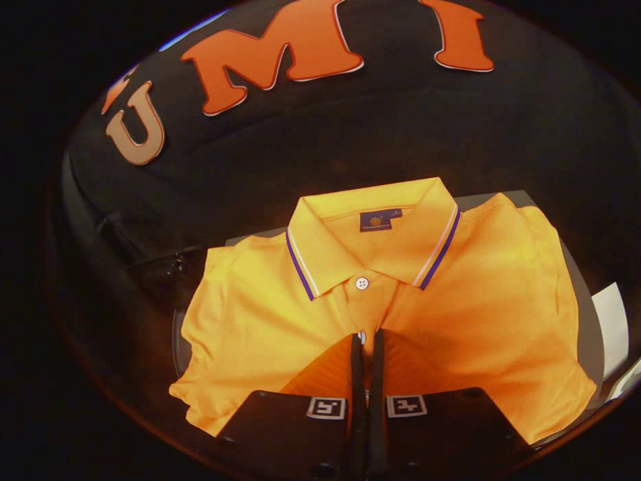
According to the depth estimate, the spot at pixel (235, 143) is 544 mm from the camera.
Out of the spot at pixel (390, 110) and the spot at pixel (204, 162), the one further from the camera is the spot at pixel (204, 162).
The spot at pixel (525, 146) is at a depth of 440 mm.
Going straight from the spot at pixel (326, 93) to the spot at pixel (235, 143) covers 296 mm.
